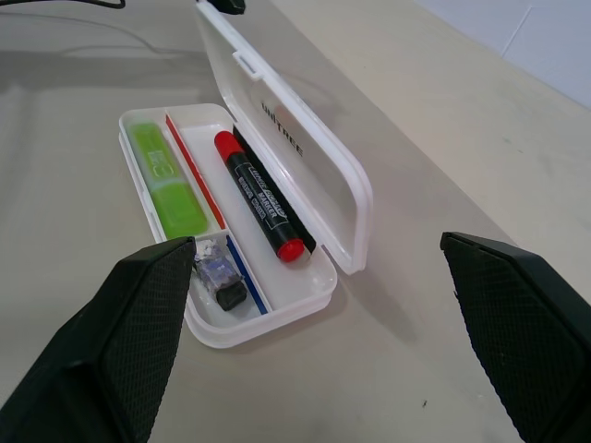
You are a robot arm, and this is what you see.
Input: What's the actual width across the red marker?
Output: 17 mm
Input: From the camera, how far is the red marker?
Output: 218 mm
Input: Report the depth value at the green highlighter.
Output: 218 mm
